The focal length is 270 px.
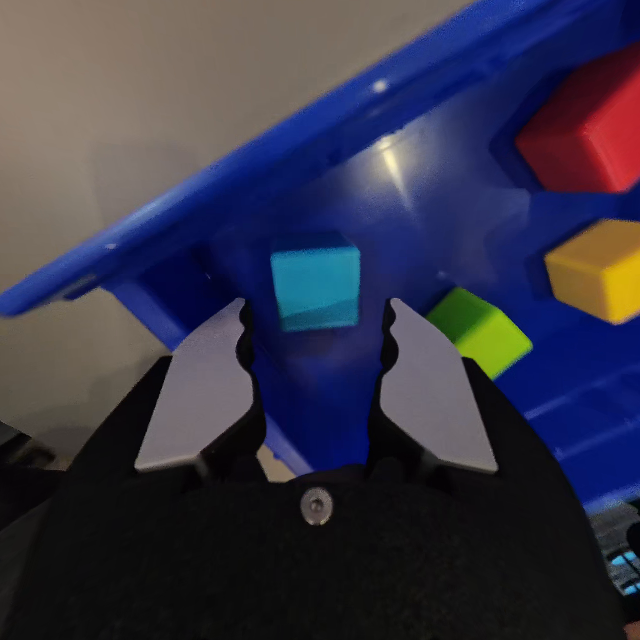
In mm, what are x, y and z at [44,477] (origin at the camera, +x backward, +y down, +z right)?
(-267, 157, -275)

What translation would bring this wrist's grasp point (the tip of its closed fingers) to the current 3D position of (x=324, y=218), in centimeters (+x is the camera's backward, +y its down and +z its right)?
(-1.2, -4.9, 0.3)

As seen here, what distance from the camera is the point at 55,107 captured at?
0.122m

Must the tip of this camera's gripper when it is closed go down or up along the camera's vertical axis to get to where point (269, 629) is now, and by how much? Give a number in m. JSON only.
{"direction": "down", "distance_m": 0.052}

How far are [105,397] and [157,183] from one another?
156 mm

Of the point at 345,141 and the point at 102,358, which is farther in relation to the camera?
the point at 102,358

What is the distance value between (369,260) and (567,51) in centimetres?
13.4

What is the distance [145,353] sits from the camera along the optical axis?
0.184 metres

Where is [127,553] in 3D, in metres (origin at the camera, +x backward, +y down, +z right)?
(-0.043, 0.038, -0.031)

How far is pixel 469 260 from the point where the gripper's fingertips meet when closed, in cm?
10.9

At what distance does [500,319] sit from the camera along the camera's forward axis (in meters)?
0.148

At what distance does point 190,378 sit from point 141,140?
0.414 ft

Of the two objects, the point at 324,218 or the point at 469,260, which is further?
the point at 469,260

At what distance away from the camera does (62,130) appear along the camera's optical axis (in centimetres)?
12.6

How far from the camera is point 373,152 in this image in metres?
0.143

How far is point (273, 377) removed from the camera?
187mm

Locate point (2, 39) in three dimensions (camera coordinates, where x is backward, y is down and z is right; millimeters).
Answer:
(-111, -116, -131)

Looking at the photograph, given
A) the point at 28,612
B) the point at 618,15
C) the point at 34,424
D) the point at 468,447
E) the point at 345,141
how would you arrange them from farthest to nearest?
the point at 34,424
the point at 618,15
the point at 345,141
the point at 468,447
the point at 28,612

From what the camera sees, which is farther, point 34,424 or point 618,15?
point 34,424

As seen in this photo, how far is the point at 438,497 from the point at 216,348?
0.075 meters

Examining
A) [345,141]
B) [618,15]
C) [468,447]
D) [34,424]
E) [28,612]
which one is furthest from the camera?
[34,424]

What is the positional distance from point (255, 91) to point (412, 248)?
116mm

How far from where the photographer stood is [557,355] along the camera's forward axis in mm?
196

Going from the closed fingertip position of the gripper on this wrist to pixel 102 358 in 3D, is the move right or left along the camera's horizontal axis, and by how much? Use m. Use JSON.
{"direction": "left", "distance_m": 0.147}

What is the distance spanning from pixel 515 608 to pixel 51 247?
0.731ft

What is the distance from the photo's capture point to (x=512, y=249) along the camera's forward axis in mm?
176

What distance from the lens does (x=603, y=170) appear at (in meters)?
0.119
